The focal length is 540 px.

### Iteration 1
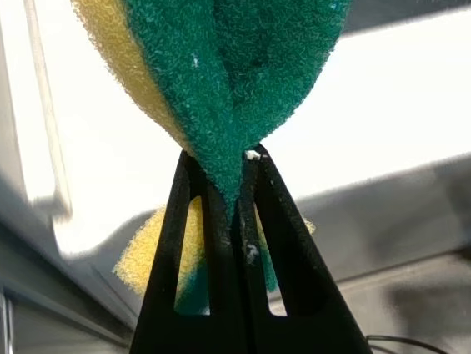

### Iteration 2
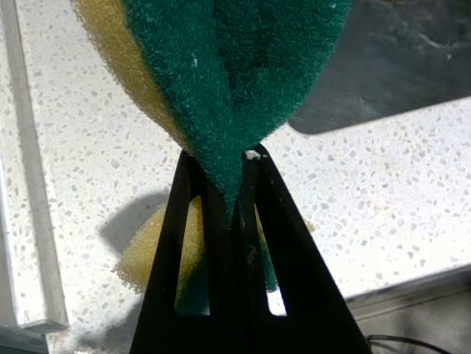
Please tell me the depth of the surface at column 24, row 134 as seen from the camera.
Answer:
About 0.302 m
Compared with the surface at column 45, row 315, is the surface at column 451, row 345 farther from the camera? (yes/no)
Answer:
Yes
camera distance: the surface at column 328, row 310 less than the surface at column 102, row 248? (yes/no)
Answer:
Yes
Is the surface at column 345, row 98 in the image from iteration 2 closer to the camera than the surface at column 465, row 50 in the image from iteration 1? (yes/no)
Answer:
No
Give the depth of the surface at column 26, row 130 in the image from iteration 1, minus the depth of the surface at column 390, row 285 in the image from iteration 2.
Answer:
-0.058 m
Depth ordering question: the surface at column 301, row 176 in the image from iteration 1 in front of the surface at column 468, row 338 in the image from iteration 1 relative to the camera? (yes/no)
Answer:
Yes
